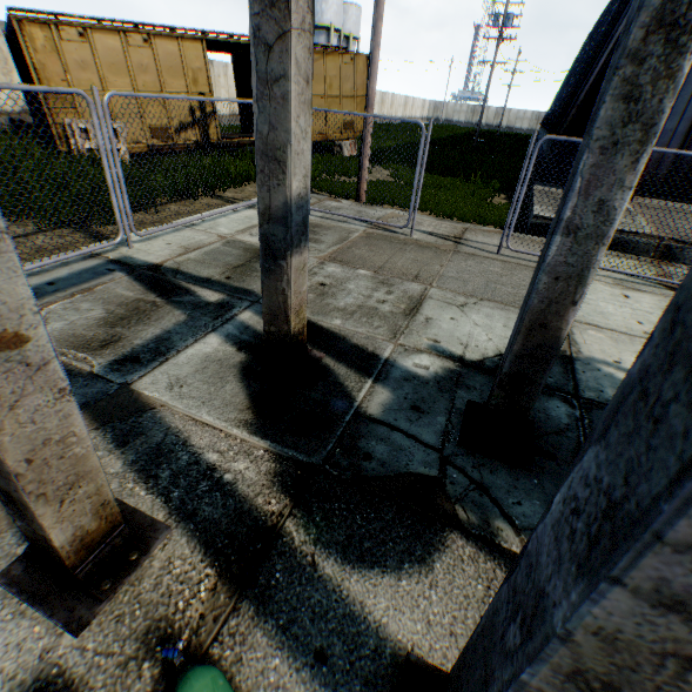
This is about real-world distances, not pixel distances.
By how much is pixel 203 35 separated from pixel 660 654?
17117mm

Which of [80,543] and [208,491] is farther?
[208,491]

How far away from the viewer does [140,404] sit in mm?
3308

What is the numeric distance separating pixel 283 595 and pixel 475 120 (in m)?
80.4

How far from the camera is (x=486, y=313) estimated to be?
5277mm

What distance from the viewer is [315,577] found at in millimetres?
2256

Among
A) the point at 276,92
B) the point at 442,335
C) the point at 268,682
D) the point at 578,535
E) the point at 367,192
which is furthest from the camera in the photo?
the point at 367,192

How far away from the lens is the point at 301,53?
2.44 m

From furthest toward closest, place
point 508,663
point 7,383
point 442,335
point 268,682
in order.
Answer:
point 442,335, point 268,682, point 7,383, point 508,663

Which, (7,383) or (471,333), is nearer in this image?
(7,383)

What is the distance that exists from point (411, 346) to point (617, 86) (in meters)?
2.96

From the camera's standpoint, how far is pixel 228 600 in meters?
2.13

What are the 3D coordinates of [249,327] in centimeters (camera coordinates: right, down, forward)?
(-113, -23, 448)

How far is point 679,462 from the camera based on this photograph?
49cm

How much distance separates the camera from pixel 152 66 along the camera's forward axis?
12.1 m

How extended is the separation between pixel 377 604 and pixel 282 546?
651 millimetres

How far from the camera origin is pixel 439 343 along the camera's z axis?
14.8ft

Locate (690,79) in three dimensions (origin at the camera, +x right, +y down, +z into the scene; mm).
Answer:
(10294, -7981, 10706)

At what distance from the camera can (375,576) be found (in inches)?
89.9

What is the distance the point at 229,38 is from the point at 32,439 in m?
18.0

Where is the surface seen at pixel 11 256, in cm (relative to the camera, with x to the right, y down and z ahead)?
(-116, -31, 133)

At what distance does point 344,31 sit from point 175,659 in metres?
62.0

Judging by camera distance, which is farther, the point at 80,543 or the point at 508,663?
the point at 80,543
